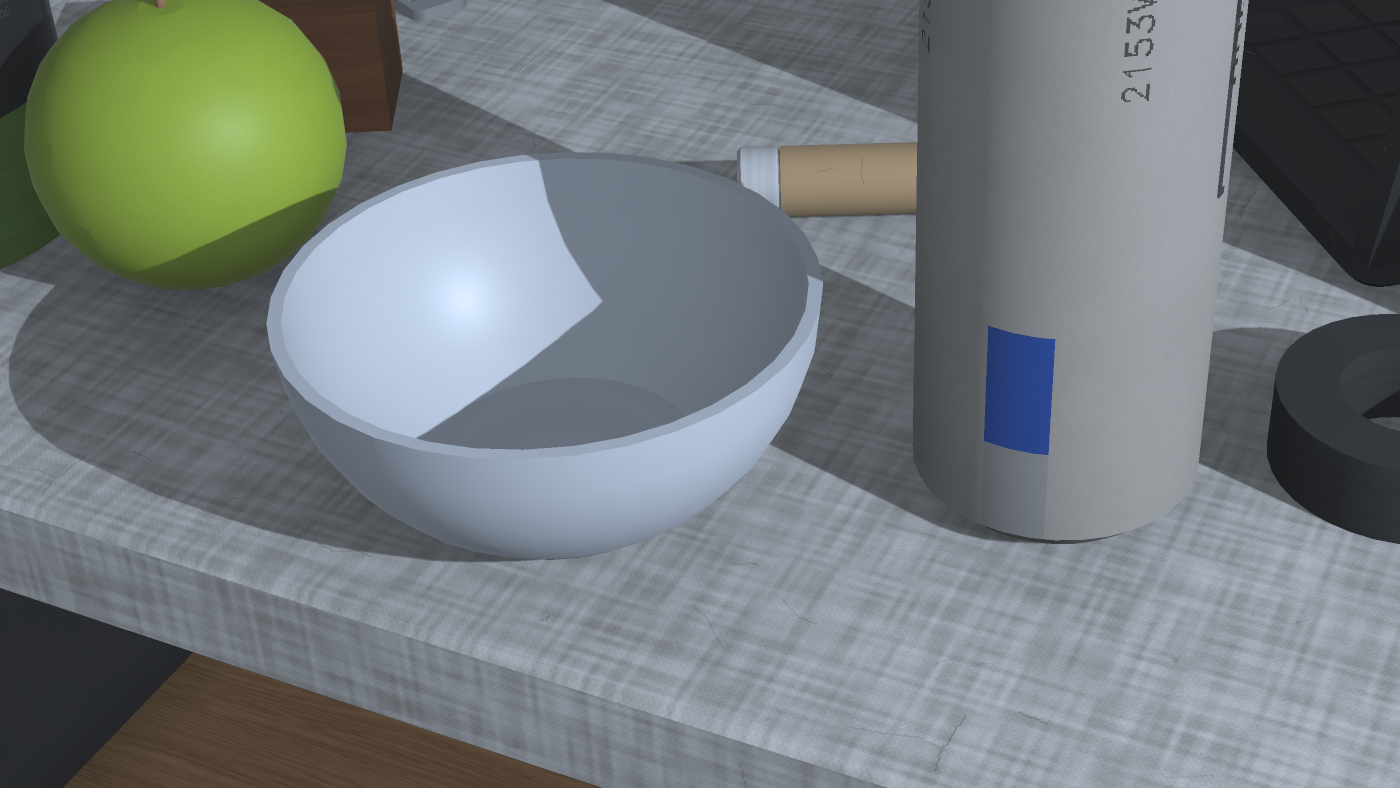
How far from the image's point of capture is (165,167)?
1.733 feet

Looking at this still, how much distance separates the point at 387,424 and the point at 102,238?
0.09 metres

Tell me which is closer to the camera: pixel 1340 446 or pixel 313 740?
pixel 1340 446

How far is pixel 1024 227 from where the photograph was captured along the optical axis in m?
0.43

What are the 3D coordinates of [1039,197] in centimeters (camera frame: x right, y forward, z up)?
(6.4, 42.4, 3.7)

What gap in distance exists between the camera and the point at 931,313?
0.46 metres

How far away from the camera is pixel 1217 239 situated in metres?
0.45

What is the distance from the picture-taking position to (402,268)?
516 millimetres

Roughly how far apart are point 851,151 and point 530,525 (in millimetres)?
179

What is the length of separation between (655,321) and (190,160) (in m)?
0.12

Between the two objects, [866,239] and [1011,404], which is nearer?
[1011,404]

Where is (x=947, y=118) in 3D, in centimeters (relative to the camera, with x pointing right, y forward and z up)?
(4.7, 43.0, 5.2)

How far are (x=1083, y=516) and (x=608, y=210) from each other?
134mm

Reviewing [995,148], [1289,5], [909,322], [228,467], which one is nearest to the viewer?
[995,148]

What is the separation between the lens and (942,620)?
0.46 meters

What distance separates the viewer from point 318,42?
0.62m

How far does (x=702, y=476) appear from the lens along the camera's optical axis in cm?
44.8
